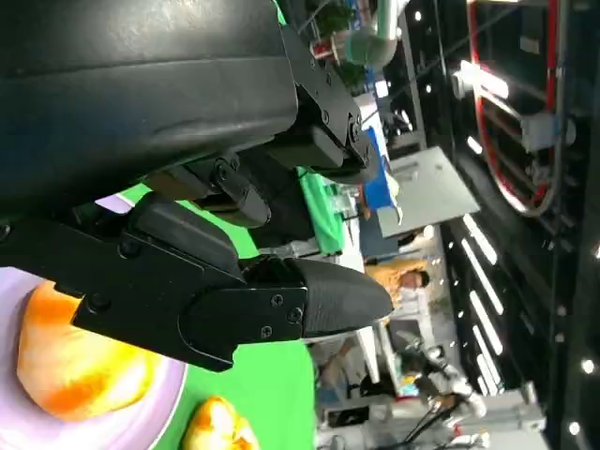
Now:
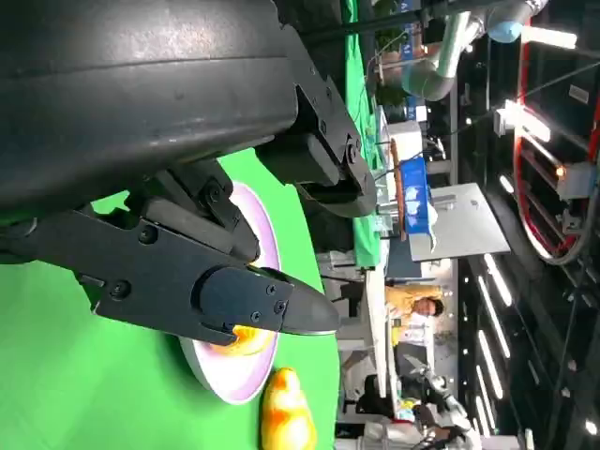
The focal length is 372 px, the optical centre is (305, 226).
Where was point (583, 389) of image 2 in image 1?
[575, 330]
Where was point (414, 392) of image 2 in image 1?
[415, 365]
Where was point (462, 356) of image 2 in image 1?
[458, 320]
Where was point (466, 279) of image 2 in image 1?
[450, 245]
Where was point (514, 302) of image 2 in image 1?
[498, 259]
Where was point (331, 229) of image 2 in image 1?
[287, 218]
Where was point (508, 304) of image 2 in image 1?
[493, 262]
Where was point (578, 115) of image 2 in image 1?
[532, 67]
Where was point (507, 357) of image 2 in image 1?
[500, 313]
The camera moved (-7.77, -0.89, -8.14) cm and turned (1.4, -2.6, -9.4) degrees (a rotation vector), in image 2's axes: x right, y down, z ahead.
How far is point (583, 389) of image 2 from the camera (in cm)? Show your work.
Same point in image 1: (575, 330)
Lens distortion: small
With the camera's turn undone = (575, 330) rotated by (-1.4, 2.6, 9.4) degrees = (582, 390)
Disparity in x = 582 - 583 = -1 px, too small to triangulate
Depth by eye ~ 435.0 cm
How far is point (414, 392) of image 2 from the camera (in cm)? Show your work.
Same point in image 1: (415, 365)
Lens distortion: small
With the camera's turn undone = (415, 365) rotated by (-1.4, 2.6, 9.4) degrees = (409, 395)
Disparity in x = 409 - 414 = -5 px, too small to triangulate
Depth by eye ~ 293.1 cm
